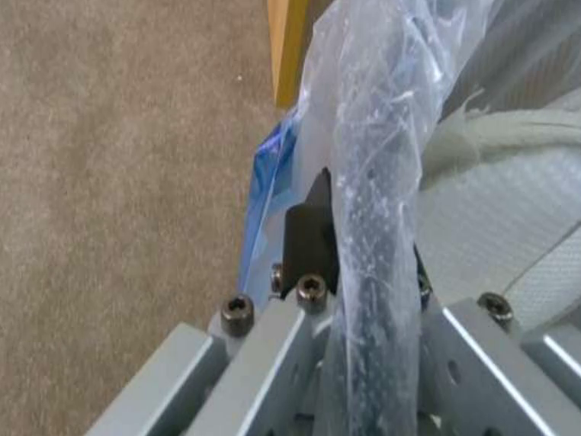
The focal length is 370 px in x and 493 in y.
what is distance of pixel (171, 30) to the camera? 62.3 cm
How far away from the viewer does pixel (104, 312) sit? 43.2 cm
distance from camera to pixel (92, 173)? 49.9 cm
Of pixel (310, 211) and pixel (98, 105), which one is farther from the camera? pixel (98, 105)
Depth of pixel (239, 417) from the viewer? 7.0 cm
